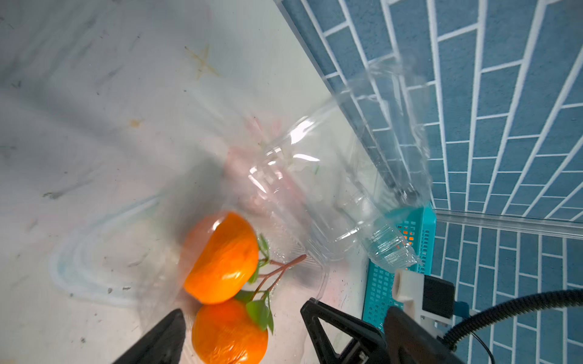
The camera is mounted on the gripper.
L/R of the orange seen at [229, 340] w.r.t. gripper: left
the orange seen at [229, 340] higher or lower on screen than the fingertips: lower
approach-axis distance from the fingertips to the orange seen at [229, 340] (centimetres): 2.6
